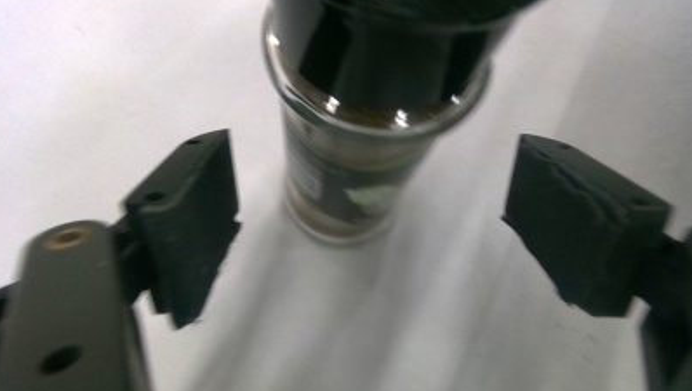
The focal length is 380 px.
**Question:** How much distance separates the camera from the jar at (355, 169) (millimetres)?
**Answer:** It's 76 millimeters away.

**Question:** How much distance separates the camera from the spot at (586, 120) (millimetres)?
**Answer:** It's 164 millimeters away.

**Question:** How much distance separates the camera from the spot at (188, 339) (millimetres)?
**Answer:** It's 117 millimeters away.

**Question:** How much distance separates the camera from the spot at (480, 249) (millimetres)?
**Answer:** It's 137 millimeters away.

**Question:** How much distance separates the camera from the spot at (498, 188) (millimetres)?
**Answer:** It's 147 millimeters away.

